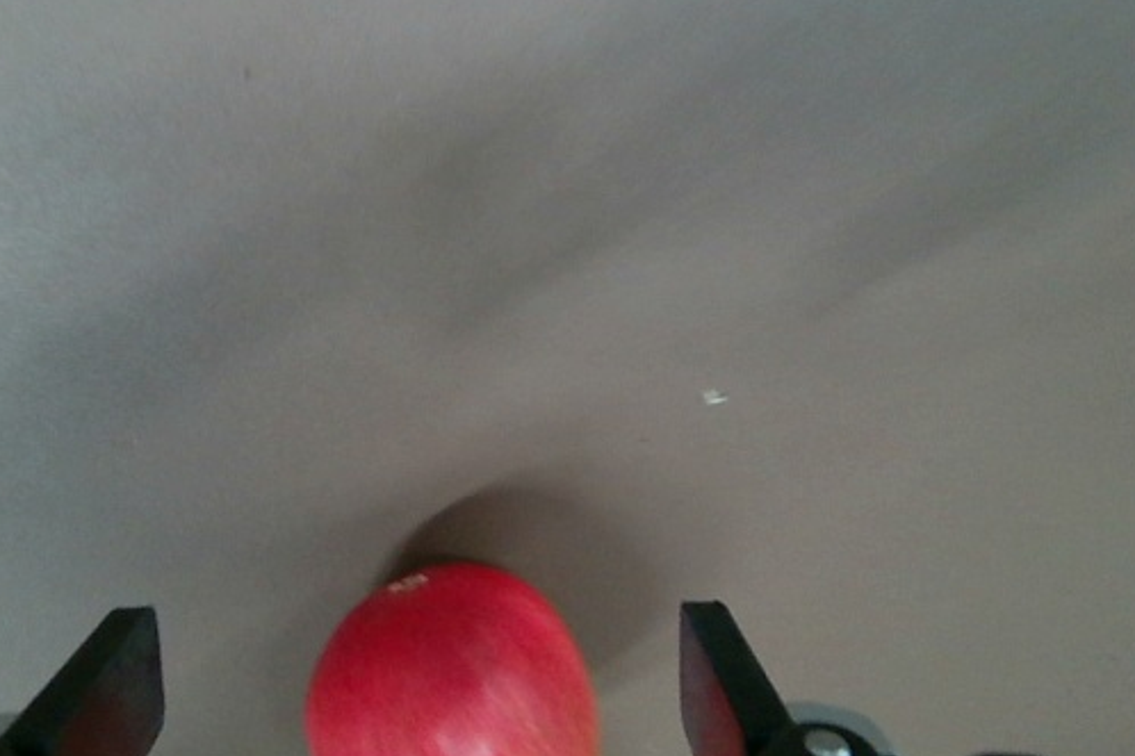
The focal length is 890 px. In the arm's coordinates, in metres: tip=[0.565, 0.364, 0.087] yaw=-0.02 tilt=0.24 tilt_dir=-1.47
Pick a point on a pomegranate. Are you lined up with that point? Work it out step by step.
Pomegranate: pixel (452, 707)
Where the gripper would land: (427, 393)
Error right in the image: about 0.004 m
Error up in the image: about -0.061 m
Image right, in the arm's axes = (cos(yaw), sin(yaw)) = (cos(-0.02), sin(-0.02)) = (1.000, -0.020)
Image up, in the arm's axes = (-sin(yaw), cos(yaw)) = (0.020, 1.000)
Move = error right * image right + error up * image up = 0.004 * (1.000, -0.020) + (-0.061) * (0.020, 1.000) = (0.003, -0.061) m
Goal = tip + move = (0.565, 0.364) + (0.003, -0.061) = (0.568, 0.303) m
Length of the move = sqrt(0.003^2 + (-0.061)^2) = 0.061 m
Lined up (within 0.02 m)? 0.061 >= 0.02, so no
